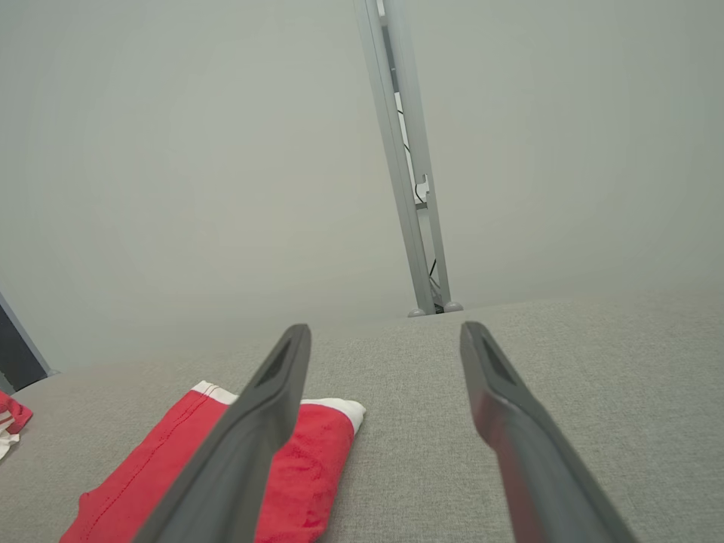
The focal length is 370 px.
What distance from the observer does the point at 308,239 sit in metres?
0.742

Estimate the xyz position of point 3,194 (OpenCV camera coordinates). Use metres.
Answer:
(-0.745, -0.160, 0.797)

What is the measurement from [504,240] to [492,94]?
0.248m

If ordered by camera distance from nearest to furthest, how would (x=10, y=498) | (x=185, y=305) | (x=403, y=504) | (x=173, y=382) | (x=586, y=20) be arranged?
(x=403, y=504) → (x=10, y=498) → (x=173, y=382) → (x=586, y=20) → (x=185, y=305)

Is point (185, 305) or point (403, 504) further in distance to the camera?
point (185, 305)

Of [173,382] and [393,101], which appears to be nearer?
[173,382]

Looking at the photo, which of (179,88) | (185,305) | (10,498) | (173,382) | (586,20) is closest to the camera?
(10,498)

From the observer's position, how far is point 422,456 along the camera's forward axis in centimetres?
24.0

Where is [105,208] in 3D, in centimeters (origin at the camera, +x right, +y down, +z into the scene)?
(-51.4, -12.5, 77.7)

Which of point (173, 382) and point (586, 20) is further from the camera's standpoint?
point (586, 20)

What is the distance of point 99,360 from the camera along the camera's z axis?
92.4cm

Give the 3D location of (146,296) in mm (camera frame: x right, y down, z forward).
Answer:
(-473, 55, 837)

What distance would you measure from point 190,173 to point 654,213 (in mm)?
839

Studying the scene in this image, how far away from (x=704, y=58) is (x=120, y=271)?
1118 mm

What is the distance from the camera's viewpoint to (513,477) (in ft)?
0.220

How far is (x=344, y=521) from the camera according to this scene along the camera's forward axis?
210mm

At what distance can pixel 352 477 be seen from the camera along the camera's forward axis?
23.9 cm

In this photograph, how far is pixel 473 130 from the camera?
63.6 centimetres

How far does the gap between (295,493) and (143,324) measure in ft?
2.655

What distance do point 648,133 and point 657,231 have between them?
17.1 centimetres

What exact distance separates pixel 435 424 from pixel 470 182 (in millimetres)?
503

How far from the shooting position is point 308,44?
63.0 cm

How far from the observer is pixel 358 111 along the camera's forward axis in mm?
653
